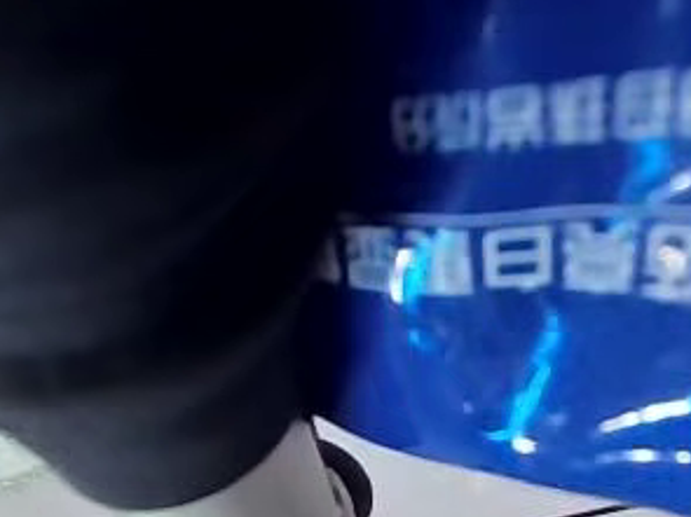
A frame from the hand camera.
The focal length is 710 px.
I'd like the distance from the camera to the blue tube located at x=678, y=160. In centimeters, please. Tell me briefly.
About 6.6 cm from the camera.
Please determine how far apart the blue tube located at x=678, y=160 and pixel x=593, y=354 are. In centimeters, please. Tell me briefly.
Roughly 2.0 cm.
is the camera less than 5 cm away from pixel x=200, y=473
No.
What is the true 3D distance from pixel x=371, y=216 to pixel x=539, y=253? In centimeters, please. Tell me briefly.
Around 2.0 cm.
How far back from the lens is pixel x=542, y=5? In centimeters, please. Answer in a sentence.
Its depth is about 7.0 cm.
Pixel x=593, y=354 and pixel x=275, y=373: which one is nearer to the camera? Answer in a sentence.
Pixel x=593, y=354 is closer to the camera.
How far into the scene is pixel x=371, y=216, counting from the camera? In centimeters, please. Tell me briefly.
8.5 cm, roughly.
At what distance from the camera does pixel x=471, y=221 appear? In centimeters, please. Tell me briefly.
About 7.7 cm from the camera.
